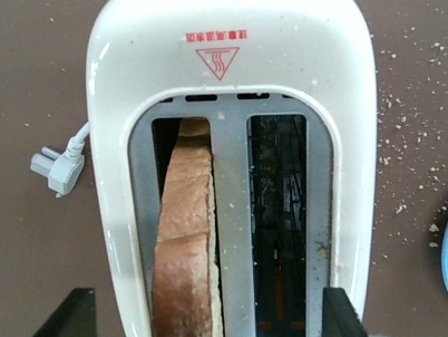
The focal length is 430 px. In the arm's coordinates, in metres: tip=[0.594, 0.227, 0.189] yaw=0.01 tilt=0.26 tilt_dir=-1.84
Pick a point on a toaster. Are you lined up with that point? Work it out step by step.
Toaster: at (233, 20)
Going straight down, the gripper lands at: (209, 301)
Error right in the picture ≈ 0.009 m
Error up in the picture ≈ 0.101 m
Picture right, in the arm's axes = (cos(yaw), sin(yaw)) = (cos(0.01), sin(0.01)) = (1.000, 0.010)
Picture up, in the arm's axes = (-sin(yaw), cos(yaw)) = (-0.010, 1.000)
Move = error right * picture right + error up * picture up = 0.009 * (1.000, 0.010) + 0.101 * (-0.010, 1.000) = (0.008, 0.101) m
Target = tip + move = (0.594, 0.227) + (0.008, 0.101) = (0.602, 0.328) m
Length of the move = sqrt(0.008^2 + 0.101^2) = 0.101 m
Lined up (within 0.02 m)? 0.101 >= 0.02, so no
